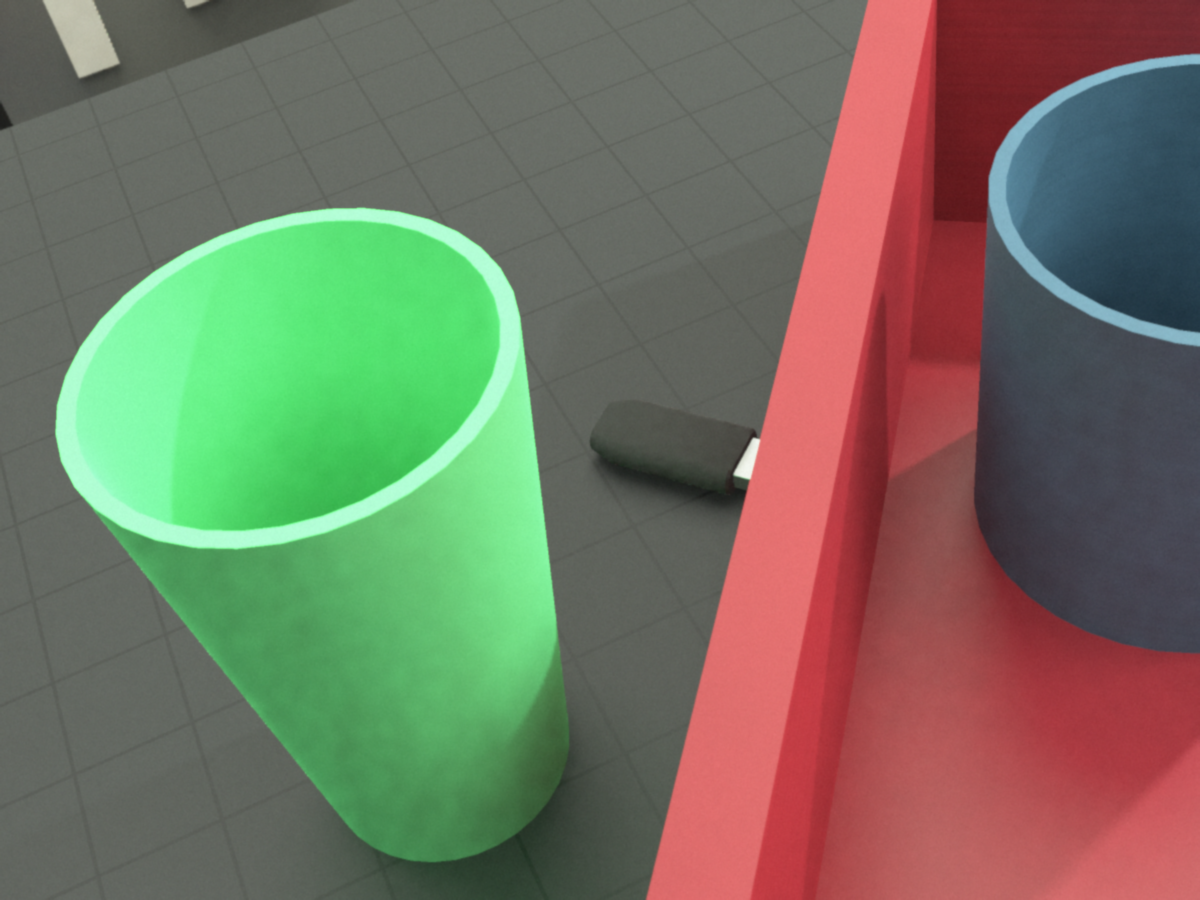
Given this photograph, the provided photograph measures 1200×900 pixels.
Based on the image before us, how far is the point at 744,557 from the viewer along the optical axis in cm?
24.7

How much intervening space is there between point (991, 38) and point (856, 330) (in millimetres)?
118

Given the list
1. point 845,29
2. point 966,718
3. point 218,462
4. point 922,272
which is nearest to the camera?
point 218,462

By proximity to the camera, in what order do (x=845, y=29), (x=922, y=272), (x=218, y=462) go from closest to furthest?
(x=218, y=462)
(x=922, y=272)
(x=845, y=29)

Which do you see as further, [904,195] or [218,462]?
[904,195]

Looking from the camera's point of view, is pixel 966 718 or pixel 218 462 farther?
pixel 966 718

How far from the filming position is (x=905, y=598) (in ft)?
1.066

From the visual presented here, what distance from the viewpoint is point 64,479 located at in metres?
0.389

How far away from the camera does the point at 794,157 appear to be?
17.02 inches

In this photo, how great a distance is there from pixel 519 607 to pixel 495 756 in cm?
3.6

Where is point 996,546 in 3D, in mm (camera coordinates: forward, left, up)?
(325, -83, -20)

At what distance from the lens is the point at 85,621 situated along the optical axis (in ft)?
1.172

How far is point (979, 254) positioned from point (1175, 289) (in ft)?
0.209

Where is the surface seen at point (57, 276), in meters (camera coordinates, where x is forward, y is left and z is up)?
(0.445, 0.155, 0.050)

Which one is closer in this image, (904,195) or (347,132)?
(904,195)

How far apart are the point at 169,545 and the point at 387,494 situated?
0.103 ft

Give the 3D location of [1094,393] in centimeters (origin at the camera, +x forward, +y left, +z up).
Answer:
(26.6, -8.5, 1.0)

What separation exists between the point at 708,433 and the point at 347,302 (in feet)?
0.370

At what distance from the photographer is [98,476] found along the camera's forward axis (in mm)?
233

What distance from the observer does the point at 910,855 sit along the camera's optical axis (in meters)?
0.287

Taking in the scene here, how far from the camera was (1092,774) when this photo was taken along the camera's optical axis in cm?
29.2

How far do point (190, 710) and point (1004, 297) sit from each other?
0.625ft

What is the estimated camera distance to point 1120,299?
0.339 m
